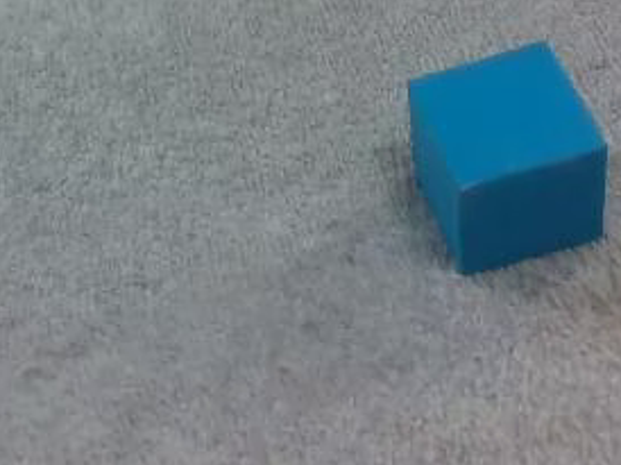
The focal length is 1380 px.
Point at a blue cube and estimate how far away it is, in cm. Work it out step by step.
Position in the image: (511, 153)
Opposite edges: (481, 61), (538, 255)
Size in the image = √((538 − 481)² + (255 − 61)²) = 202 px
Real size ≈ 4.6 cm
Distance from the camera = focal length × real size / size in the image = 1380 × 4.6 / 202 = 31.4 cm
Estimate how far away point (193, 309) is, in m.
0.32
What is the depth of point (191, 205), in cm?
34.5
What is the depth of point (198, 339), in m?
0.32
